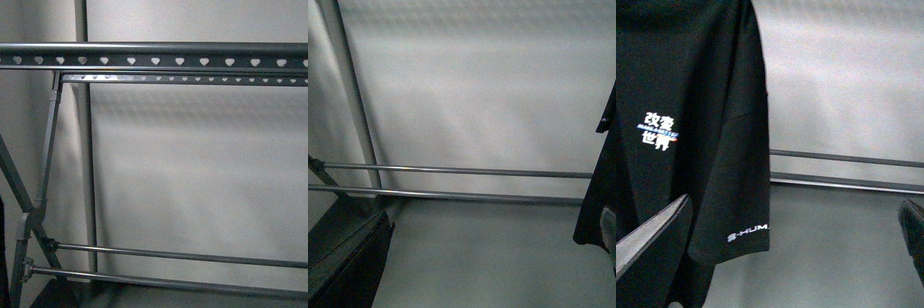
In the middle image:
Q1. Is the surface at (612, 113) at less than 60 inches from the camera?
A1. yes

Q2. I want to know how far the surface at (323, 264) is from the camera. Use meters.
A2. 0.070

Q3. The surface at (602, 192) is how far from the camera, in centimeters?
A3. 76.6

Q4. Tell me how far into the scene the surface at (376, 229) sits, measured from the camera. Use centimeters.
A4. 8.5

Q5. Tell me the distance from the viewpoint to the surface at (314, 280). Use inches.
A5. 2.6

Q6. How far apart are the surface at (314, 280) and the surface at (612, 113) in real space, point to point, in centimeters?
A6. 76.9

